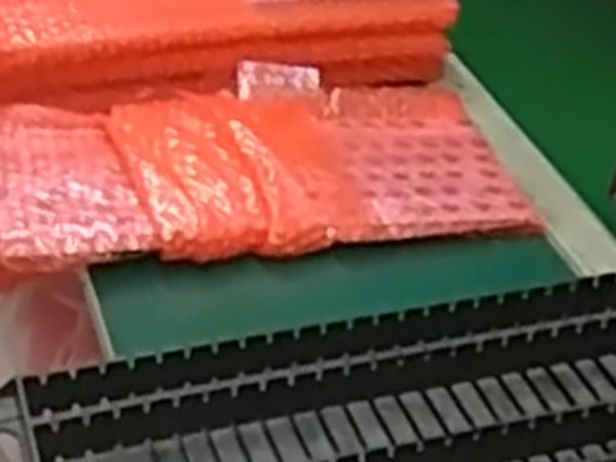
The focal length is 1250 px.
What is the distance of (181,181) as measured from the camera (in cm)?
77.2

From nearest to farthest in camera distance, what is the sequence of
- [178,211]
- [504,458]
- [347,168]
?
[504,458]
[178,211]
[347,168]

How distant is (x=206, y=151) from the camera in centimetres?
78.8

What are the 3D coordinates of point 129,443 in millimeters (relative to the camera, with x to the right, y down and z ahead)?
(-92, 109, 634)

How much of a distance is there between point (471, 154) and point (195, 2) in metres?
0.223

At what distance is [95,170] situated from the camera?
79.5 cm

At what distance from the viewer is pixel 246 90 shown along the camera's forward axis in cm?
89.8

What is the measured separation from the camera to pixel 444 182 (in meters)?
0.849

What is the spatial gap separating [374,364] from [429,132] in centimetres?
27.1

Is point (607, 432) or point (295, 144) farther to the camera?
point (295, 144)

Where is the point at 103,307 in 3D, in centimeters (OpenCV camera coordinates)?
(-12.2, 4.6, 73.7)

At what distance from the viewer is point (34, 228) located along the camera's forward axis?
73.0cm

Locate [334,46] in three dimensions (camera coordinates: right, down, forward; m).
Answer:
(0.020, -0.137, 0.935)

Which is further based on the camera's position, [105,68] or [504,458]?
[105,68]

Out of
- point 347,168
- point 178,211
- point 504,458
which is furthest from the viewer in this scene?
point 347,168

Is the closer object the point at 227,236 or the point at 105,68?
the point at 227,236

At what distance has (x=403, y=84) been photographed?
96.2 cm

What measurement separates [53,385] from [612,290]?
33.1 centimetres

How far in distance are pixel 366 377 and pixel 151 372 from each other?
4.58 inches

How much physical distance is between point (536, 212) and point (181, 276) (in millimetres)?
242

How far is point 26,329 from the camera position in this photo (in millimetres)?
1091

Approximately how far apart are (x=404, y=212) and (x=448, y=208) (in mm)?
32

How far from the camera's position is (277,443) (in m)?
0.647
